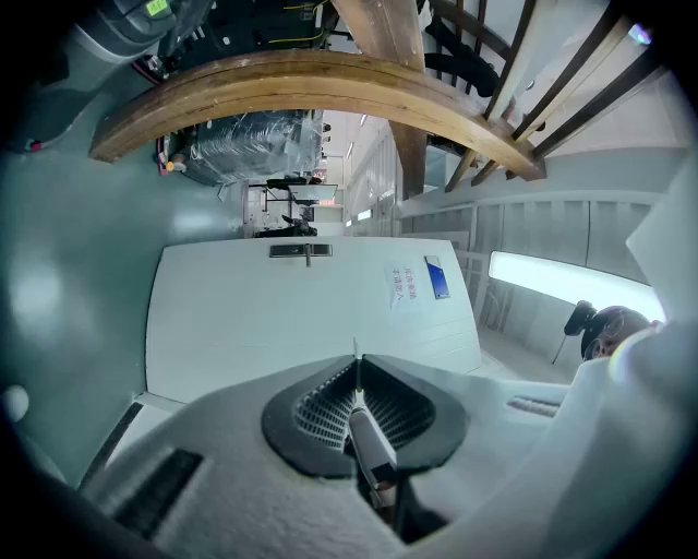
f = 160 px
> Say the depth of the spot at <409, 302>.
~0.85 m
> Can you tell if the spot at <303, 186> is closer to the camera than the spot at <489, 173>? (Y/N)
N
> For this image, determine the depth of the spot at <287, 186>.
~2.65 m
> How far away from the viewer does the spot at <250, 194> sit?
~2.57 m
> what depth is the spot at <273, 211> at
~3.97 m
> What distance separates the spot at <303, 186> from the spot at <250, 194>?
~1.02 m
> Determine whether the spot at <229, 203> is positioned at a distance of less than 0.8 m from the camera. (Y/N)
N
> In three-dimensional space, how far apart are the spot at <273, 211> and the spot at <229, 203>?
~2.50 m
